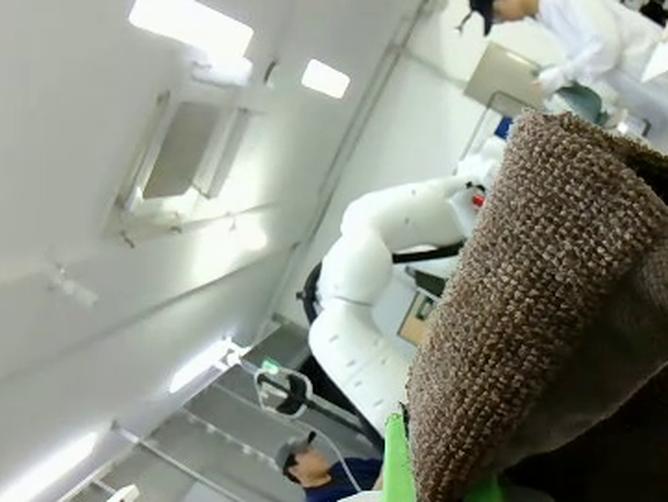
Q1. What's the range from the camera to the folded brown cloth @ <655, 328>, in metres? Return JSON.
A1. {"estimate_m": 0.09}

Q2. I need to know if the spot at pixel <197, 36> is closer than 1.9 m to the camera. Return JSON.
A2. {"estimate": false}

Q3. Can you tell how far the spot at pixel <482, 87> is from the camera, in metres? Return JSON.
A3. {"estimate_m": 5.42}

